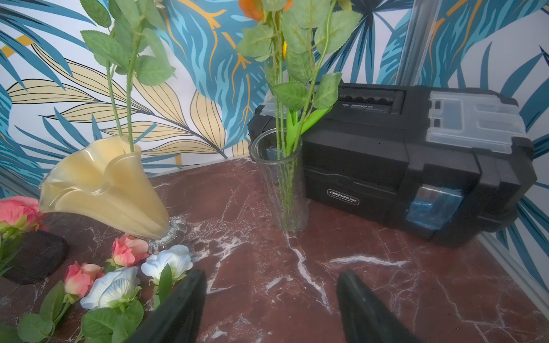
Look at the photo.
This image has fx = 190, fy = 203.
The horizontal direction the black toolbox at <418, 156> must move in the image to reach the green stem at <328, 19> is left.
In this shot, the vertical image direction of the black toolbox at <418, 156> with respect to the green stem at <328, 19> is down.
